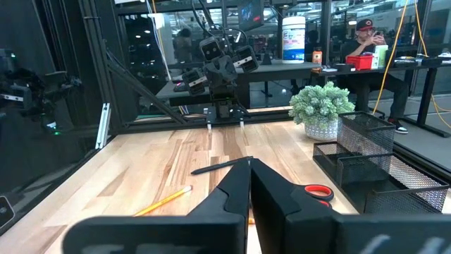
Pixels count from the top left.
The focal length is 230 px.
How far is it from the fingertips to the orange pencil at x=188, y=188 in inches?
Distance from the fingertips to the orange pencil at x=188, y=188: 13.3 inches.
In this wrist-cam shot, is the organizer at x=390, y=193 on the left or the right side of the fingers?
Horizontally, the organizer at x=390, y=193 is offset from the gripper to the right.
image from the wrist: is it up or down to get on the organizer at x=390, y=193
To line up on the organizer at x=390, y=193, the camera view shows the gripper should go down.
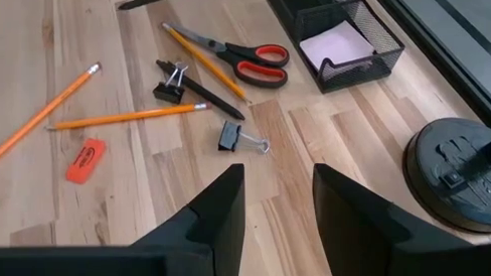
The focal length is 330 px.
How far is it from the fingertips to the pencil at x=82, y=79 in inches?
Distance from the fingertips to the pencil at x=82, y=79: 14.7 inches.
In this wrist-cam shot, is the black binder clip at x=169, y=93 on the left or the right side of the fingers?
Horizontally, the black binder clip at x=169, y=93 is offset from the gripper to the left.
